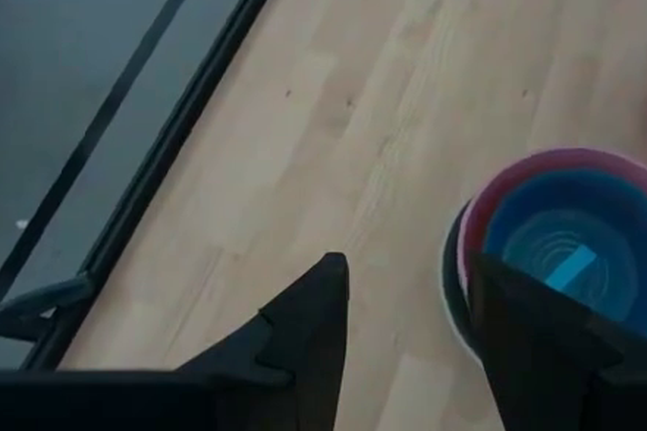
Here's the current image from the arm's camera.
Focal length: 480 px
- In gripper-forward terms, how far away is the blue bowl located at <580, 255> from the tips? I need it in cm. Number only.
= 20.9
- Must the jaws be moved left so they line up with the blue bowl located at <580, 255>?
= no
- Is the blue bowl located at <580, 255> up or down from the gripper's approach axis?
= down
